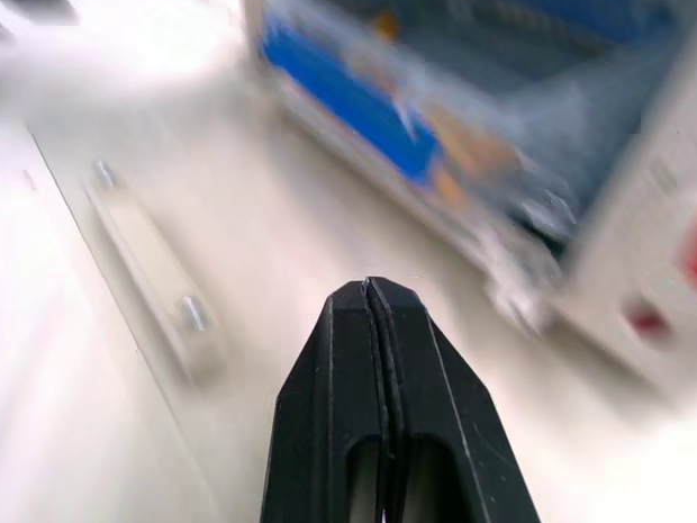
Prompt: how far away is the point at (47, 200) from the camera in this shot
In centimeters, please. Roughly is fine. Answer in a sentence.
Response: The camera depth at the point at (47, 200) is 25 cm.

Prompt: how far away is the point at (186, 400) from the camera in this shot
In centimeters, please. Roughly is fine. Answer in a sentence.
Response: The camera depth at the point at (186, 400) is 17 cm.

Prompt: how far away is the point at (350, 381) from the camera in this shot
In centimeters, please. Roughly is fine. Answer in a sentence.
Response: The camera depth at the point at (350, 381) is 6 cm.

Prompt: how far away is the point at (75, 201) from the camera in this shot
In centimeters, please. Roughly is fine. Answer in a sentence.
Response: The camera depth at the point at (75, 201) is 25 cm.

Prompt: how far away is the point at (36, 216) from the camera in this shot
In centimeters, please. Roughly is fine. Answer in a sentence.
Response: The camera depth at the point at (36, 216) is 24 cm.

